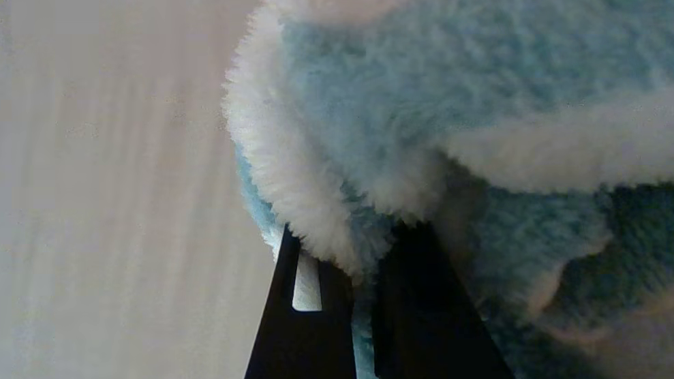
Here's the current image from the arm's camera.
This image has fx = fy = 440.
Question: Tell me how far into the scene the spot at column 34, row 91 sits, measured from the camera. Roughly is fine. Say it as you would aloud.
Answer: one hundred eighty-six millimetres

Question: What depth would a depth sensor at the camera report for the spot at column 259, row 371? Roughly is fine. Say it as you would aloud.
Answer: sixty-nine millimetres

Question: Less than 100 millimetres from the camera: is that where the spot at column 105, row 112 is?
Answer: no

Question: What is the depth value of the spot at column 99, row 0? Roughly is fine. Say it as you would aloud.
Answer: one hundred eighty millimetres

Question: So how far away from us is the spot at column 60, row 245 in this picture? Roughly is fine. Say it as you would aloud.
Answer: one hundred eighty-six millimetres

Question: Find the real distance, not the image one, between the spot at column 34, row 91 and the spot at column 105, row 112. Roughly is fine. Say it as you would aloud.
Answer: thirty-seven millimetres

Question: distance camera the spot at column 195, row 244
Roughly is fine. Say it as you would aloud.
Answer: one hundred seventy-seven millimetres

